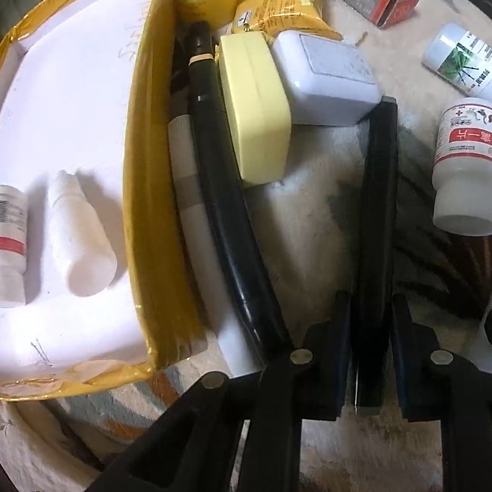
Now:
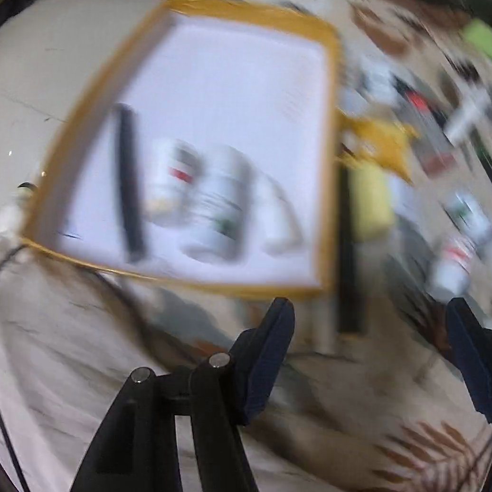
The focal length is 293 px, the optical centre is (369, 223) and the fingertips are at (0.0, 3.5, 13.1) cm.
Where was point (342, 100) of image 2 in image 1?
out of view
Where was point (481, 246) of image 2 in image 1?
out of view
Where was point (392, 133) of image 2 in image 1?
out of view
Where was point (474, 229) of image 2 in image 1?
[491, 84]
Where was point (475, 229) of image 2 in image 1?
out of view
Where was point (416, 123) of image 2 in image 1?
out of view
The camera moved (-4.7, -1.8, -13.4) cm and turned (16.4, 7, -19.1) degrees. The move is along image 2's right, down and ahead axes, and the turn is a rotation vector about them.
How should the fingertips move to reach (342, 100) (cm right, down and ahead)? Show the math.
Same point in image 1: out of view, so can't triangulate
Depth ≈ 26.5 cm
Right of the camera ≈ -2.7 cm
Down from the camera ≈ -11.9 cm
From the fingertips = (right, down, depth) - fingertips = (-2.7, -11.9, 26.5) - (0.0, 3.5, 13.1) = (-2.7, -15.4, 13.4) cm
Between the fingers? no
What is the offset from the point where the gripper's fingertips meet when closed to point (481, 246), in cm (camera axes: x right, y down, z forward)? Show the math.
Same point in image 1: out of view, so can't triangulate
Depth ≈ 29.5 cm
Right of the camera ≈ 11.9 cm
Down from the camera ≈ 2.4 cm
From the fingertips = (right, down, depth) - fingertips = (11.9, 2.4, 29.5) - (0.0, 3.5, 13.1) = (11.9, -1.1, 16.4) cm
Between the fingers? no
